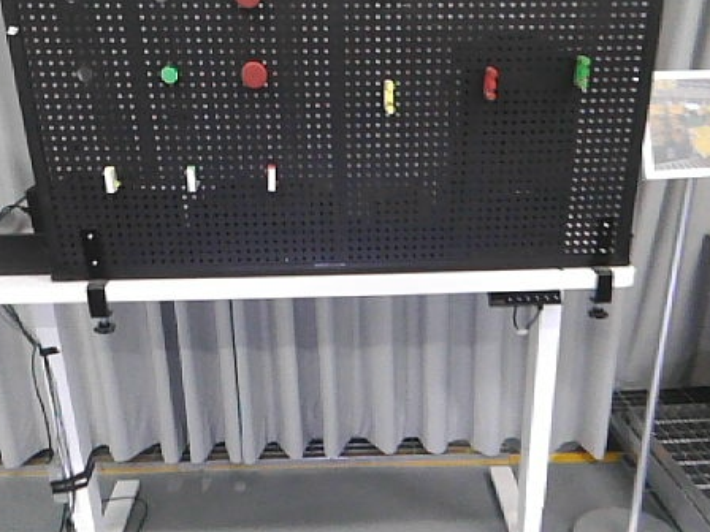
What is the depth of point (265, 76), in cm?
118.3
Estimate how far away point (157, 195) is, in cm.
127.5
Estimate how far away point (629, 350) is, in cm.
242.2
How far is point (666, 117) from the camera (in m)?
1.512
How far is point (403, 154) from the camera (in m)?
1.267
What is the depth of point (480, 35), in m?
1.195
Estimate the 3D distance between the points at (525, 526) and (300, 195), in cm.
105.2
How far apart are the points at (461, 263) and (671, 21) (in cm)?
102.6
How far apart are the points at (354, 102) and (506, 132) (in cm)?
25.4
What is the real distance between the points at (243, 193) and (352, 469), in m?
1.195
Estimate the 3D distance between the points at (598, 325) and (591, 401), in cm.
22.9
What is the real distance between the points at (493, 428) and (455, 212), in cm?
110.8
